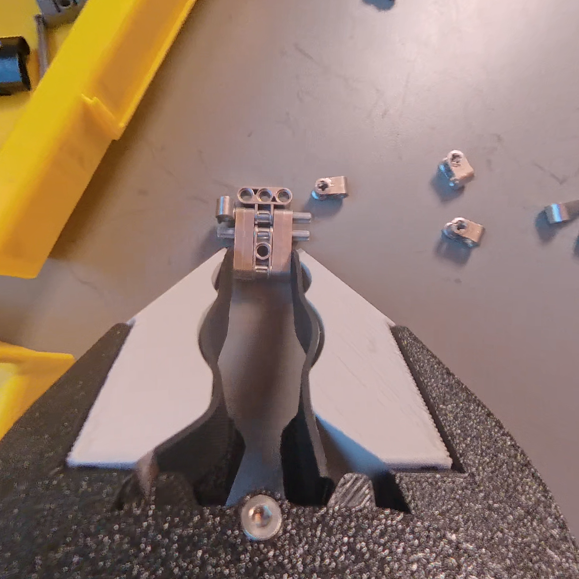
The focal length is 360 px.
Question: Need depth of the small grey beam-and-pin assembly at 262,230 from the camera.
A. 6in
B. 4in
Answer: A. 6in

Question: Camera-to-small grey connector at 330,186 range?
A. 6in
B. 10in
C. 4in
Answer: A. 6in

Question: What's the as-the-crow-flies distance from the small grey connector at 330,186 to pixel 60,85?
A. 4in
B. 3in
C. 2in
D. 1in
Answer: A. 4in

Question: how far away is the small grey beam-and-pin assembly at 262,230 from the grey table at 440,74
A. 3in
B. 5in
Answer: B. 5in

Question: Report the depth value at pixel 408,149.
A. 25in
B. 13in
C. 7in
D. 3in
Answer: C. 7in

